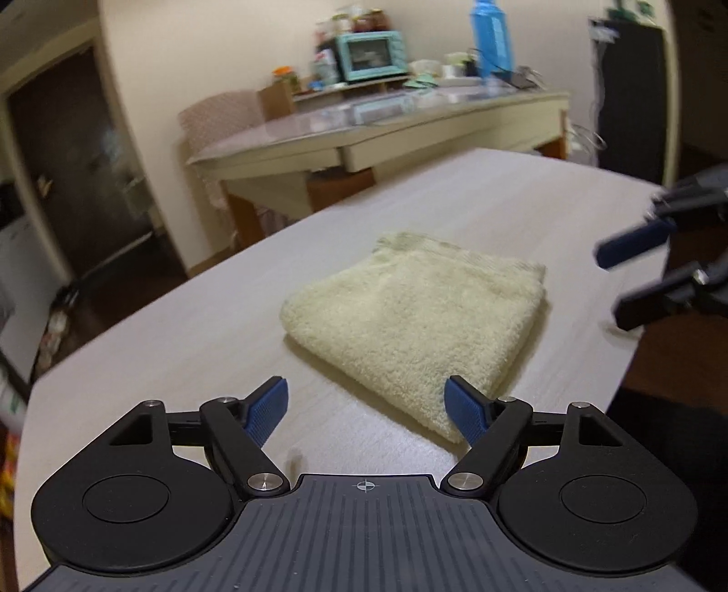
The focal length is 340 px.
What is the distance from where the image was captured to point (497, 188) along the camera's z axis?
395mm

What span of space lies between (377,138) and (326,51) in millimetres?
1544

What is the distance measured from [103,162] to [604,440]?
3394mm

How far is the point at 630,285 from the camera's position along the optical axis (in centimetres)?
20.7

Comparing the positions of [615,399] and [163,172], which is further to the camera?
[163,172]

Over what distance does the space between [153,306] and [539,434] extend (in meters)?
0.379

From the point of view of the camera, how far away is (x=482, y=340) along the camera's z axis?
0.574 feet

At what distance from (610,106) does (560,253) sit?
108.2 centimetres

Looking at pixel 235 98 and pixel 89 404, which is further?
pixel 235 98

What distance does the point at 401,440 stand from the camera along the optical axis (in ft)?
0.522

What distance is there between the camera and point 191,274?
1.781 m

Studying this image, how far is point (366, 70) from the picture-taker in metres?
1.607

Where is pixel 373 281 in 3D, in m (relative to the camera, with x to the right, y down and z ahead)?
(0.005, -0.013, 0.249)

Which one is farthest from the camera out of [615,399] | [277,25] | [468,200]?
[277,25]

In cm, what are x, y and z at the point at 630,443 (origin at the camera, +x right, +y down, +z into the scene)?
(6.6, 3.6, 6.1)

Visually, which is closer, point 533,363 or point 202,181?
point 533,363

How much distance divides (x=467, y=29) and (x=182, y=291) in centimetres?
177.4

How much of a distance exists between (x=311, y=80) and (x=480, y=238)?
1.893m

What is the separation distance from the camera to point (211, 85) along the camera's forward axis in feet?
4.563

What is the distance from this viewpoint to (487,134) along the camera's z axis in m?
0.631

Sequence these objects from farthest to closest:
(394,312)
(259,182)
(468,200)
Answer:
1. (259,182)
2. (468,200)
3. (394,312)

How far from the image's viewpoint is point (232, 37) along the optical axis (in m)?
1.315

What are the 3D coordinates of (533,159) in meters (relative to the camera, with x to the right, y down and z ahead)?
(0.267, -0.225, 0.469)
